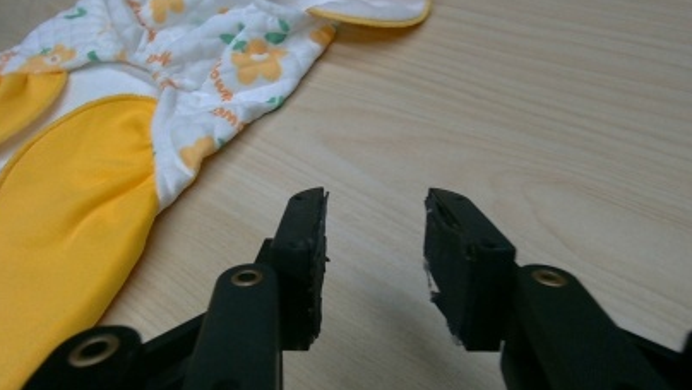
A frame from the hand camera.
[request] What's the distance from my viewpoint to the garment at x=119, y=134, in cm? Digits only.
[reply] 19.7
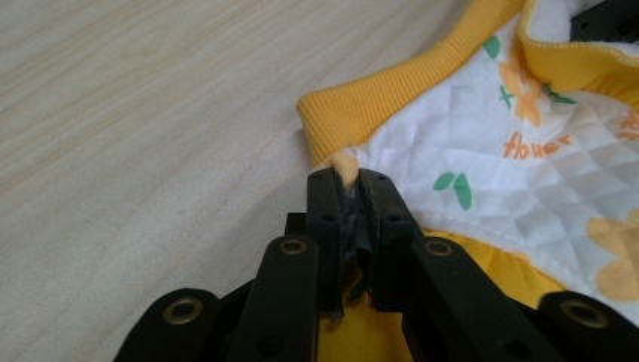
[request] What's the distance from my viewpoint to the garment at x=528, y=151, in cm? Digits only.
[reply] 9.4
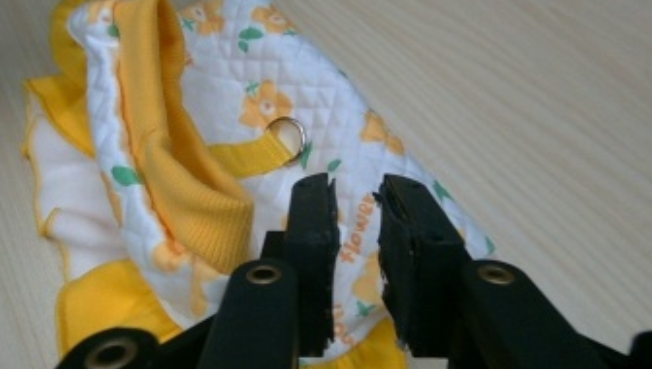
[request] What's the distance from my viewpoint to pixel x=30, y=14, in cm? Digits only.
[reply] 27.9
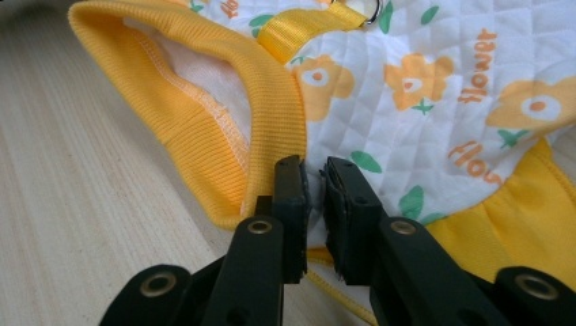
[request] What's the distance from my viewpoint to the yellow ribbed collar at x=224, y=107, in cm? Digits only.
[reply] 11.9
